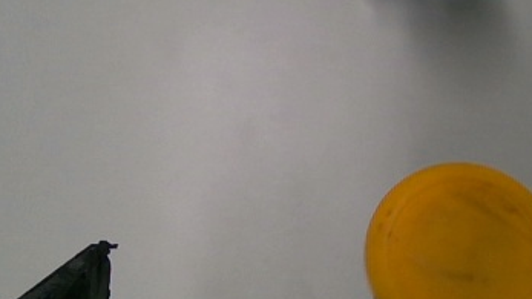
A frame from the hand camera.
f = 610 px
- Gust hitting the yellow button seen at <463, 244> on its outward-facing side: would it move left or right in the photo?
a. right
b. left
- b.
- Which direction of camera yaw, right or left, would take the yellow button seen at <463, 244> farther from the middle of the image?
a. left
b. right
- a.
